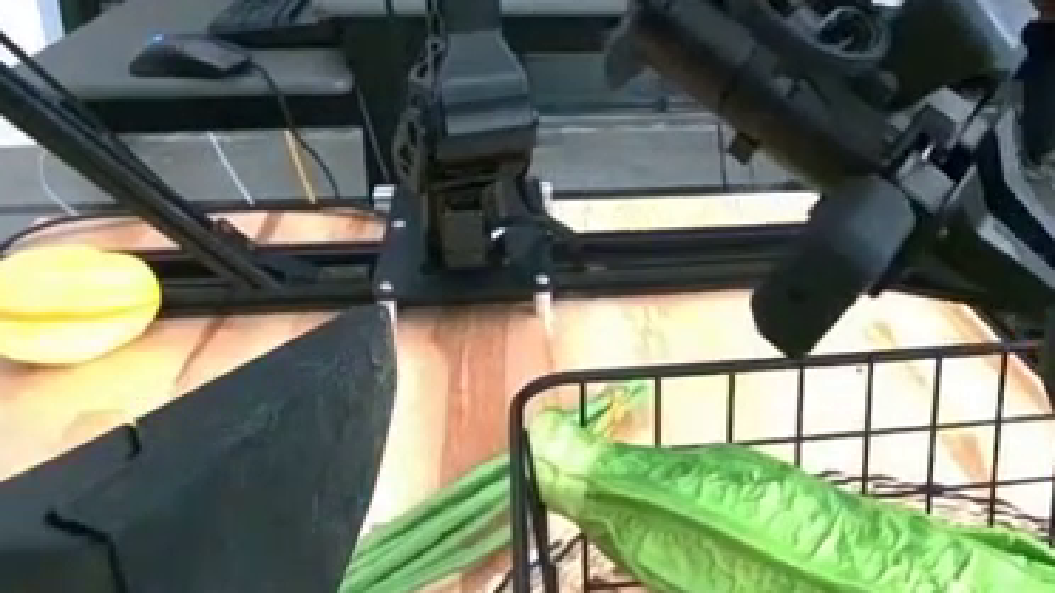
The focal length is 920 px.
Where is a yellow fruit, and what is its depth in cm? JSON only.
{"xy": [66, 299], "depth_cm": 53.8}
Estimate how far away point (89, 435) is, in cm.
48.8
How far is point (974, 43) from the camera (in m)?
0.309
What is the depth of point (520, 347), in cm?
58.6
